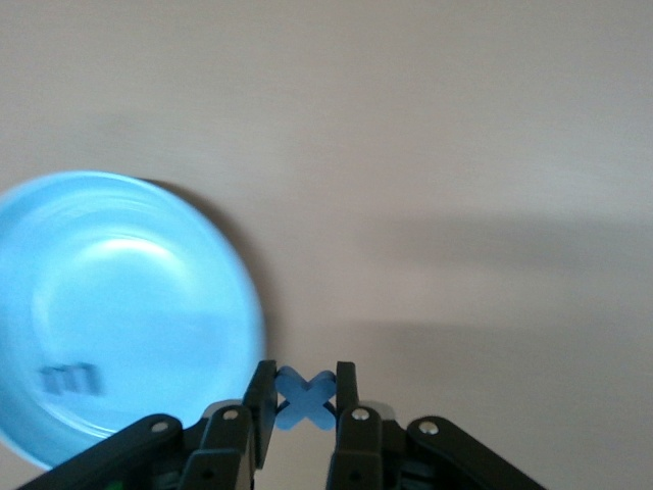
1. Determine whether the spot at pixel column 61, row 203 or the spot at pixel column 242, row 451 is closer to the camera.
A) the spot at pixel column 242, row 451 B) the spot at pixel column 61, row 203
A)
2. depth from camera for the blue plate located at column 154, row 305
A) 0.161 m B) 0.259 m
B)
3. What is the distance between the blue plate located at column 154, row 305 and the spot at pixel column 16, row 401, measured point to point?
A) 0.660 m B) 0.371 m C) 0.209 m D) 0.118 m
D)
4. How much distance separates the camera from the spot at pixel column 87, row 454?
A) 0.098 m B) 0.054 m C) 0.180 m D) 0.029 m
A)
